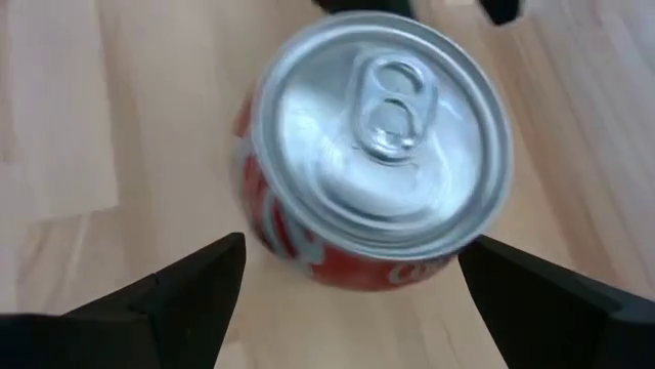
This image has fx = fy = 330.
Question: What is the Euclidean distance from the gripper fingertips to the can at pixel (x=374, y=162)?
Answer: Distance from the claw tips to the can at pixel (x=374, y=162) is estimated at 0.033 metres.

